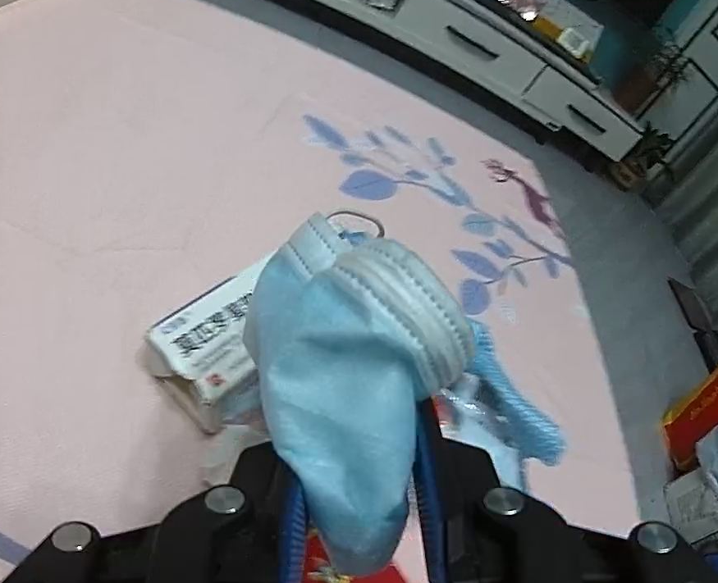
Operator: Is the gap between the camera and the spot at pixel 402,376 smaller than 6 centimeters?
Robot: Nope.
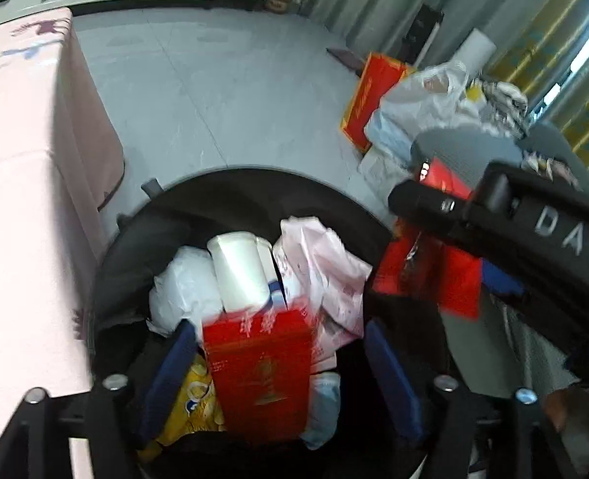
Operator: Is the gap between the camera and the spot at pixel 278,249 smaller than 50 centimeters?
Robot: Yep.
